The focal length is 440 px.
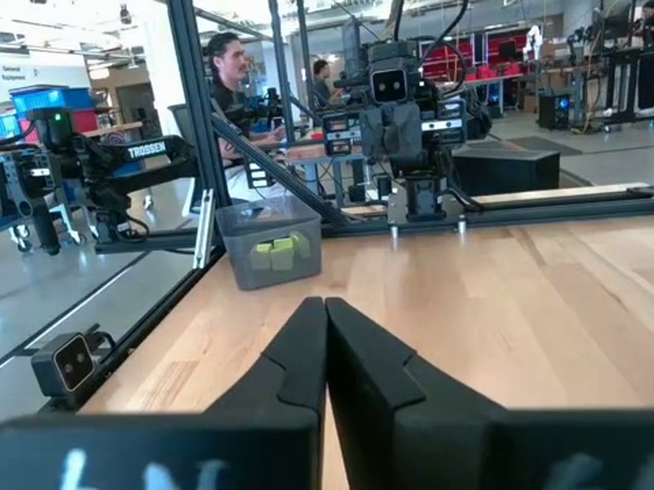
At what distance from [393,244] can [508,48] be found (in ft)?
16.158

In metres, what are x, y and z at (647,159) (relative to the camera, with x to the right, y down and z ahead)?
(2.539, -0.676, 3.738)

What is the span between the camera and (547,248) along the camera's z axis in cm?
63.5

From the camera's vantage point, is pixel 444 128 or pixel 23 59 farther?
pixel 23 59

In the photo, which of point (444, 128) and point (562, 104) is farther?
point (562, 104)

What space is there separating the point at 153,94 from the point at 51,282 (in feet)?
8.127

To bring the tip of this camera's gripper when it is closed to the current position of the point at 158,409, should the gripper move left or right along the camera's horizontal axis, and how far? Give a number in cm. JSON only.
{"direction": "left", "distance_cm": 15.1}

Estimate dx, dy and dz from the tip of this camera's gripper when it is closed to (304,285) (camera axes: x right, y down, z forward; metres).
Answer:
(-0.032, 0.035, 0.489)

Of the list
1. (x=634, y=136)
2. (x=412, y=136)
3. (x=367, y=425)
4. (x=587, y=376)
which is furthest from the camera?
(x=634, y=136)

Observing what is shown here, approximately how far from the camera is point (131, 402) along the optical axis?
15.58 inches

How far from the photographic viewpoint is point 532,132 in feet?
16.205

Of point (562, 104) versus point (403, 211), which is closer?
point (403, 211)

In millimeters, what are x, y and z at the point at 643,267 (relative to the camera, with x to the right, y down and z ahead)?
(369, 26, 549)

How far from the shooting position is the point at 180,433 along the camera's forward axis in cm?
3.4

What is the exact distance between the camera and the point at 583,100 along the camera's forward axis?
15.888 ft

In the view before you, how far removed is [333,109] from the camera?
0.611 m

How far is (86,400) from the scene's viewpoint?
1.347ft

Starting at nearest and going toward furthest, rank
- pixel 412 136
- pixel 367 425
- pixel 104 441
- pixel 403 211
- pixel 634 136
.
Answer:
pixel 104 441 → pixel 367 425 → pixel 412 136 → pixel 403 211 → pixel 634 136

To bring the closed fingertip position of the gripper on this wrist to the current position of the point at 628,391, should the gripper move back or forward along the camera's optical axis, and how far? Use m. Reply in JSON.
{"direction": "forward", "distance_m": 0.249}

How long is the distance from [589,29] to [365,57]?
17.057 ft

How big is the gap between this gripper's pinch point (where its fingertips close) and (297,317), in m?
0.022

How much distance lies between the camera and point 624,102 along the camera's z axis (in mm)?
4888

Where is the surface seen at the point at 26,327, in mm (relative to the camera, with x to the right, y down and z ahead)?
(-1764, 486, 2448)

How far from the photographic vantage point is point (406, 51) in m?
0.598

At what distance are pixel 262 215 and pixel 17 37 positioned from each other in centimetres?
539.5

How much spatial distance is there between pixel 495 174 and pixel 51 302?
2913 millimetres

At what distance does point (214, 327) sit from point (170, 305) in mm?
110
